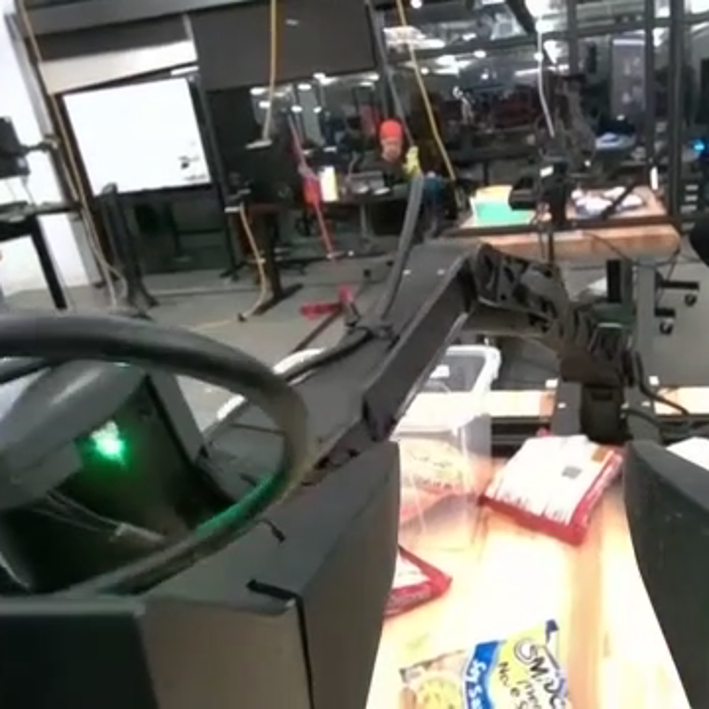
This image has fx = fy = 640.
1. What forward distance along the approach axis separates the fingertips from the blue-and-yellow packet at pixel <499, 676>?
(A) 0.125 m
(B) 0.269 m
(B) 0.269 m
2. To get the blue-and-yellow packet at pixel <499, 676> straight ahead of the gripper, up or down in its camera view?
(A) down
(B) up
(A) down
